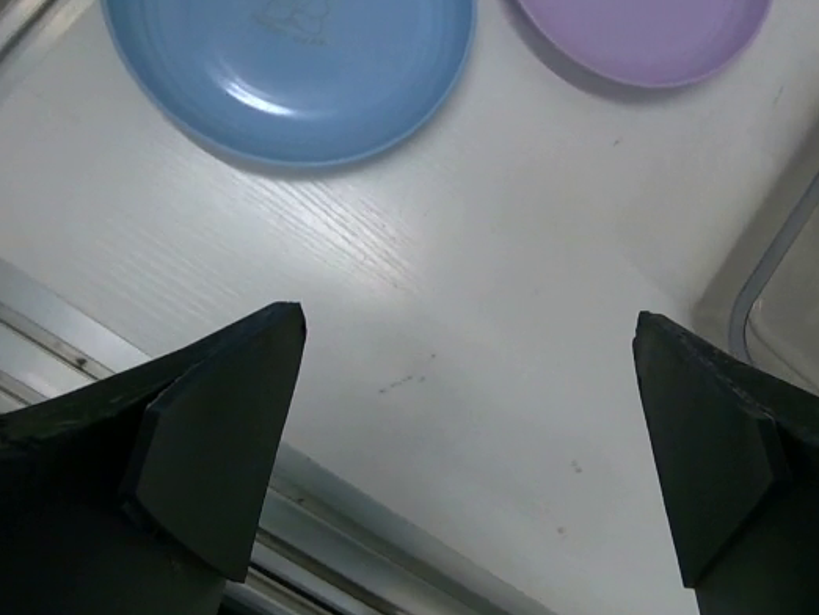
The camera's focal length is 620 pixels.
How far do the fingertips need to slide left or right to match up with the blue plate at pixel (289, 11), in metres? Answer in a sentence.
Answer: Measured sideways from the fingers, the position of the blue plate at pixel (289, 11) is 0.112m left.
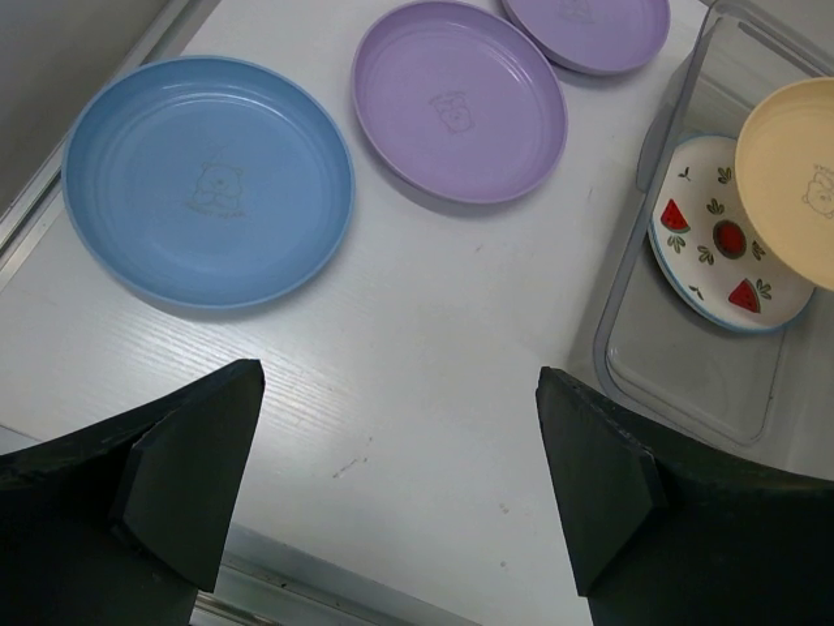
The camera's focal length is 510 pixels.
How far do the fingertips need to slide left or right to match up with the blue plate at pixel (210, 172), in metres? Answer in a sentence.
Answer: Measured sideways from the fingers, the position of the blue plate at pixel (210, 172) is 0.153m left.
